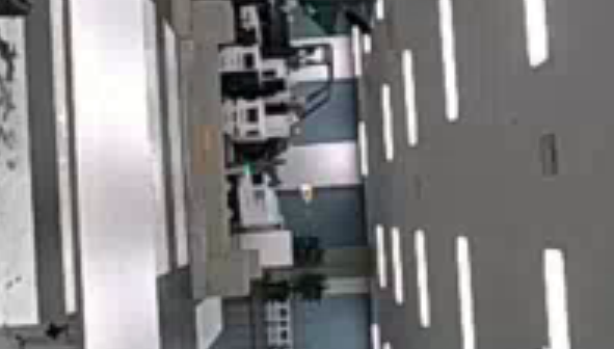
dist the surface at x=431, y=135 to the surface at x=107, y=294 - 6.61m
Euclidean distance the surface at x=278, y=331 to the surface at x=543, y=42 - 7.34m
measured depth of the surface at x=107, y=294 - 1.33m
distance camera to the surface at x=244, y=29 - 8.91m
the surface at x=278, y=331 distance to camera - 10.53m
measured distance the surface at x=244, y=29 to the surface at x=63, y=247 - 6.20m
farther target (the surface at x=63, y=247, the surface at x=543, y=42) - The surface at x=543, y=42
